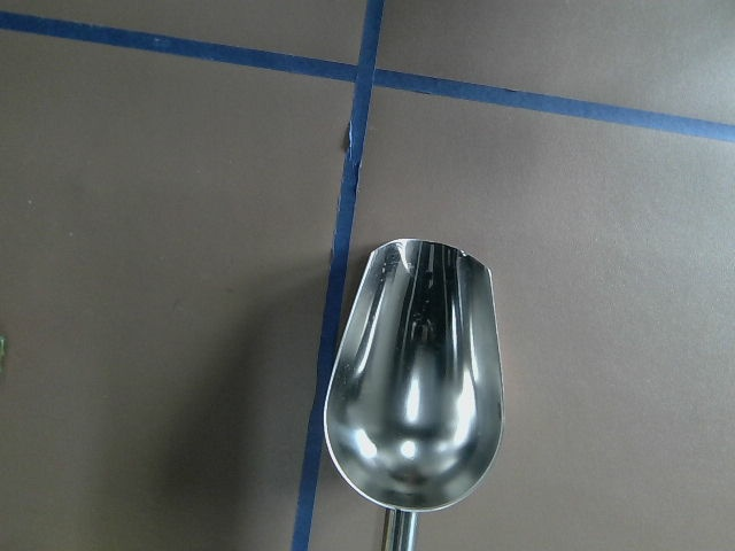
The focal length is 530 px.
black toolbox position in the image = not in this picture
